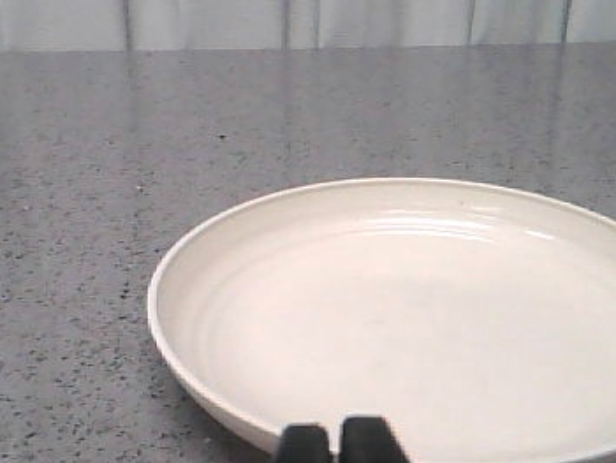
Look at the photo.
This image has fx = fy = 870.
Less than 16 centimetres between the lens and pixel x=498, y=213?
No

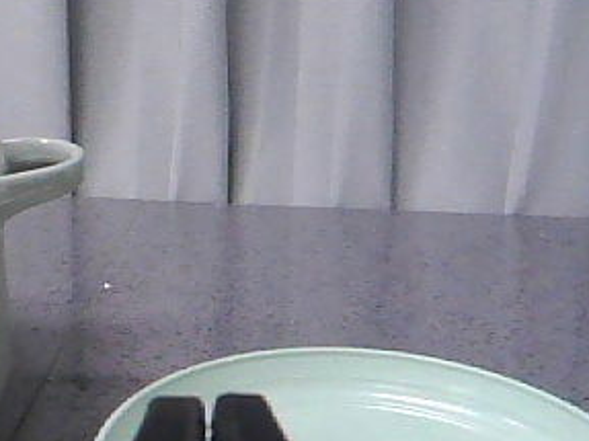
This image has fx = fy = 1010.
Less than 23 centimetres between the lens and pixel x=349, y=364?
No

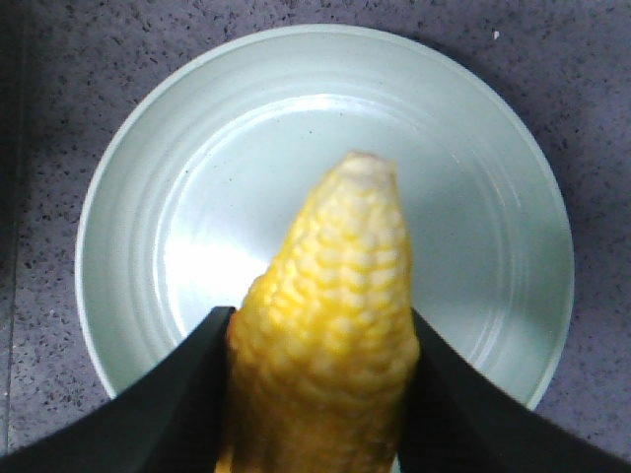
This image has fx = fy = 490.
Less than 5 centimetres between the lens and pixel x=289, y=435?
No

